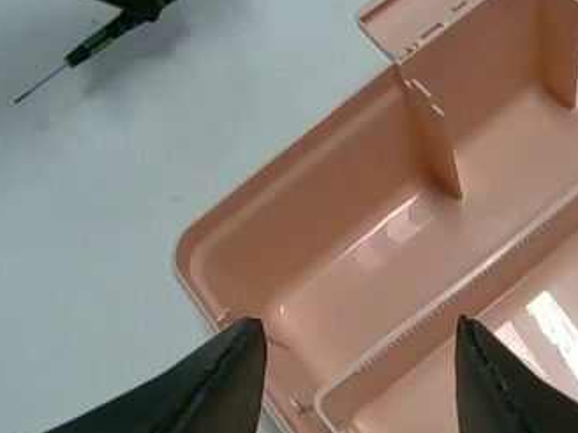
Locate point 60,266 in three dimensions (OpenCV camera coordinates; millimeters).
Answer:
(-163, 37, 526)

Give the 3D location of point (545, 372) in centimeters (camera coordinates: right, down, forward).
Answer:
(10.5, 6.4, 27.0)

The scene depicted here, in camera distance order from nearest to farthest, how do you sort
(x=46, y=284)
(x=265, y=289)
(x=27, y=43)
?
(x=265, y=289) → (x=46, y=284) → (x=27, y=43)

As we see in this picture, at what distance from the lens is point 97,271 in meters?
0.514

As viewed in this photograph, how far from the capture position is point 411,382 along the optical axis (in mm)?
285

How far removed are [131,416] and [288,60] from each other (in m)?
0.474

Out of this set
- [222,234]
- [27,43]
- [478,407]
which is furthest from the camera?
[27,43]

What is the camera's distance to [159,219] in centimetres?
51.7

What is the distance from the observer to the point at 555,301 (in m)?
0.281

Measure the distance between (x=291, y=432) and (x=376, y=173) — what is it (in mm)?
179

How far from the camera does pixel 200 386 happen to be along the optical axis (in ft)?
0.341

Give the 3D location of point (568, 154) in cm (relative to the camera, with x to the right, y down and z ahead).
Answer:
(18.3, -4.2, 43.6)

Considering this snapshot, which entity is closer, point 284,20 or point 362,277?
point 362,277

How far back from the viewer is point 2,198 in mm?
570

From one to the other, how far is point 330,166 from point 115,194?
0.208 meters

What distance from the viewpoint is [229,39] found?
1.868ft

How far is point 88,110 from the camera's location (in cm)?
58.2

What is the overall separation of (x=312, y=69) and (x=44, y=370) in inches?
11.33

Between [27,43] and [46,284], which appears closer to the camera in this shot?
[46,284]

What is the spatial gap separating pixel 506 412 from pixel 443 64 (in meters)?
0.329

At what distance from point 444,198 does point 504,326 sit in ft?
0.584

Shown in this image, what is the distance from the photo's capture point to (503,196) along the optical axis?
43.9cm

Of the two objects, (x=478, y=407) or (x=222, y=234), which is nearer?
(x=478, y=407)
